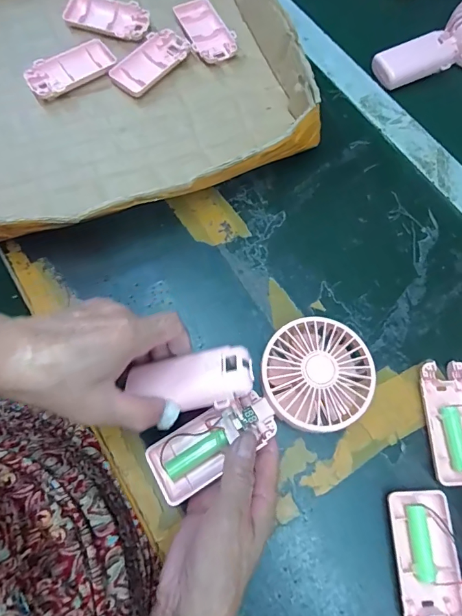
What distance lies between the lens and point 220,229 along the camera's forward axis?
411 mm

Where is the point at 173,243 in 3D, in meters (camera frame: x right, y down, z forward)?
(-0.055, -0.063, 0.410)

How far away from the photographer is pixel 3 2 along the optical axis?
0.508 meters

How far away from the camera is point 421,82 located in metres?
0.471

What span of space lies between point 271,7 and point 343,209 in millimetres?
251

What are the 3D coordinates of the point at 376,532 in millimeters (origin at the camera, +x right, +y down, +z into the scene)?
(110, 169, 326)

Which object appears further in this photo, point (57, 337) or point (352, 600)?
point (352, 600)

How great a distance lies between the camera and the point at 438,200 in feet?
1.370

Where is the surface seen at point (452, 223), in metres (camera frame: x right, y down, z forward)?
(0.223, -0.085, 0.409)

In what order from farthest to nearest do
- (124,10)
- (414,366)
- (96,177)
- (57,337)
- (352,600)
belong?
(124,10), (96,177), (414,366), (352,600), (57,337)

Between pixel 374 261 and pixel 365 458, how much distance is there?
0.178m

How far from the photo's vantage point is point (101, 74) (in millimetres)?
463

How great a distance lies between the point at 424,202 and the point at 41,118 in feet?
1.372

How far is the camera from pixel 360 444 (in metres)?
0.349

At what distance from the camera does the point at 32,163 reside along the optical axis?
428 mm

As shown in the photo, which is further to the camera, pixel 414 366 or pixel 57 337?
pixel 414 366

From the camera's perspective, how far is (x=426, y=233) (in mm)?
410

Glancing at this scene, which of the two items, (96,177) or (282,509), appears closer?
(282,509)

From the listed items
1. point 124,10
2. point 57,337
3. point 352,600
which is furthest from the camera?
point 124,10

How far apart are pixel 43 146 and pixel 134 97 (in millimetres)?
112

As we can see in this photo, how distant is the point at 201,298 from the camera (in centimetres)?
39.6

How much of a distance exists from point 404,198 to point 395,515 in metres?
0.291

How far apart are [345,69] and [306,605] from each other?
524 millimetres
